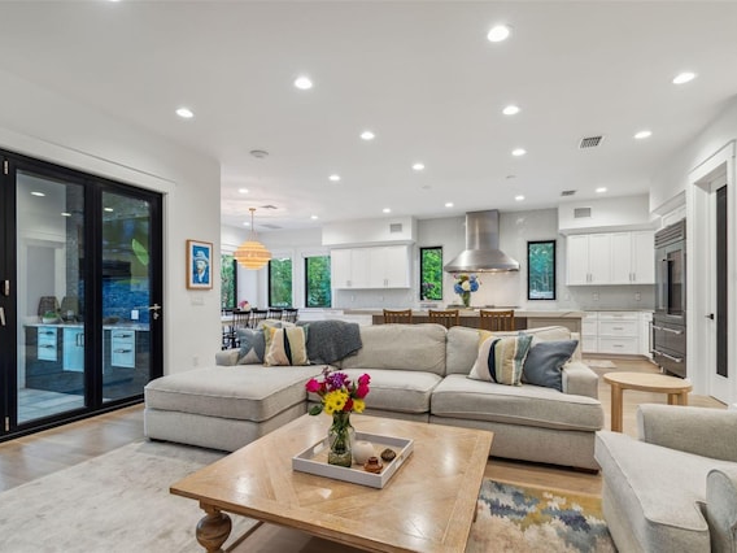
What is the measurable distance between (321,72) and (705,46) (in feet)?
8.86

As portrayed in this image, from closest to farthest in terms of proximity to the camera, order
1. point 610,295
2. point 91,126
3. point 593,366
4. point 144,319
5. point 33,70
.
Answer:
point 33,70
point 91,126
point 144,319
point 593,366
point 610,295

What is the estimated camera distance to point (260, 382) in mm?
2955

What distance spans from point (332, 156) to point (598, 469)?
13.4 feet

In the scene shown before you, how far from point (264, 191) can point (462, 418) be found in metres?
5.02

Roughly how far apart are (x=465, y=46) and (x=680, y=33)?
1380 millimetres

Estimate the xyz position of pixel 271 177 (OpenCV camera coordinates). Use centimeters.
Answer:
(-142, -146, 574)

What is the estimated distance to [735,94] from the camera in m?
3.43

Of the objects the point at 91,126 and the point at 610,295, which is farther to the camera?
the point at 610,295

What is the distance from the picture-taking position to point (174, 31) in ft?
8.27

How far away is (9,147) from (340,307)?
7.05 metres

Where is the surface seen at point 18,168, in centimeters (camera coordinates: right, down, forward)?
(-286, -88, 316)

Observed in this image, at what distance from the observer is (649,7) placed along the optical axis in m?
2.35

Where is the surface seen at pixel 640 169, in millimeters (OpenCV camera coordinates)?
(3745, -1476, 5484)

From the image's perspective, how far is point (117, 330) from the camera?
4033 millimetres

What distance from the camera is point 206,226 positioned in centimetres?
493

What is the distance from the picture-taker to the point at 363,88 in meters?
3.26

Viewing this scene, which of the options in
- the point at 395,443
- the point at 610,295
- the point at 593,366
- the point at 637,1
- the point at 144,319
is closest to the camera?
the point at 395,443

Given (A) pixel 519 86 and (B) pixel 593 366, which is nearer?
(A) pixel 519 86

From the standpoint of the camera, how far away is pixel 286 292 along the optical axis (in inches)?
398

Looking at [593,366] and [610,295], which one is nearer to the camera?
[593,366]

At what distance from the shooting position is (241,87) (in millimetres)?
3242

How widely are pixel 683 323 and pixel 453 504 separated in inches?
189
